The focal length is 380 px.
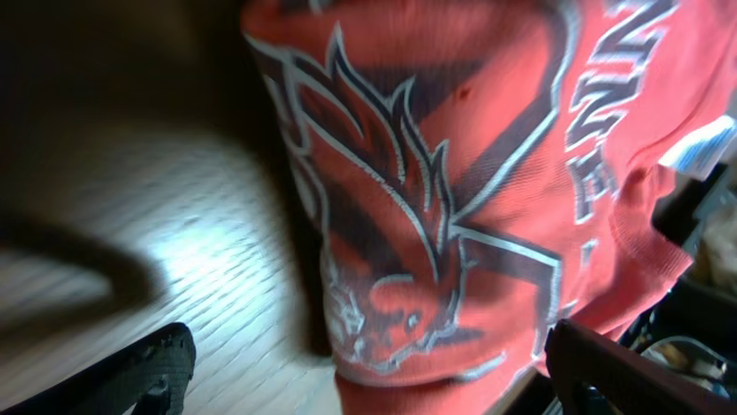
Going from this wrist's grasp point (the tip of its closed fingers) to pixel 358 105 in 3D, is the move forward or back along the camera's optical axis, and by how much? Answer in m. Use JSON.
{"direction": "back", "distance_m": 0.018}

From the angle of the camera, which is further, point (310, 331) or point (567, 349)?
point (310, 331)

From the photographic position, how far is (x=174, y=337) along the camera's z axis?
0.289 ft

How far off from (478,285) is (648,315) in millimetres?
361

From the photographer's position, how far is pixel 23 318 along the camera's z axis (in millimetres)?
87

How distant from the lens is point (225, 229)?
0.111 meters

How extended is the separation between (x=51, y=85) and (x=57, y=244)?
0.036m

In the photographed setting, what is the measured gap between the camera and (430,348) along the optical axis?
106 millimetres

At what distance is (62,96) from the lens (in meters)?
0.079

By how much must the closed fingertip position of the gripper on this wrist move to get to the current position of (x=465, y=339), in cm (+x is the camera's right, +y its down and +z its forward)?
(2.8, 0.4, 1.1)

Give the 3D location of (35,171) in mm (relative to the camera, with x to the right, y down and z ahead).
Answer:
(-73, -8, 80)

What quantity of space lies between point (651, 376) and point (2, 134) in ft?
0.434

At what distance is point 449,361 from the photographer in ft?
0.356

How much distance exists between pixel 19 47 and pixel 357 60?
0.219 feet

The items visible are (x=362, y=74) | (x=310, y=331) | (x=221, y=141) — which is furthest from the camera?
(x=310, y=331)

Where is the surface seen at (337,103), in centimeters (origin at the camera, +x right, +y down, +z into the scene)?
(-0.7, -2.2, 7.8)

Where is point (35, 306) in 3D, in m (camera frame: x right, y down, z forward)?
(-0.080, 0.023, 0.088)

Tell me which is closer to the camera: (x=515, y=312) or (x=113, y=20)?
(x=113, y=20)

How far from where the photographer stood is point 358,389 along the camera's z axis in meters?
0.115

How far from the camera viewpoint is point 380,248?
0.092 metres

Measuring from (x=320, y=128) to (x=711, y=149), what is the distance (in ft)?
0.718

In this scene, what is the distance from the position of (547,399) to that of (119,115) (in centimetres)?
35.6

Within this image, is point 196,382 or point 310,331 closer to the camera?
point 196,382

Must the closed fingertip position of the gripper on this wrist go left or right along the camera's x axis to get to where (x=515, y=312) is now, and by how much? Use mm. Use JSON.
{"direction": "right", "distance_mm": 43}

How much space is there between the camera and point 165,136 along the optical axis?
93 millimetres

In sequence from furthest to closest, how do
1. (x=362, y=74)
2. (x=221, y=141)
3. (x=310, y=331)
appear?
1. (x=310, y=331)
2. (x=221, y=141)
3. (x=362, y=74)

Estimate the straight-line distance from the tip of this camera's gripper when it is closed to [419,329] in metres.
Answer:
0.016
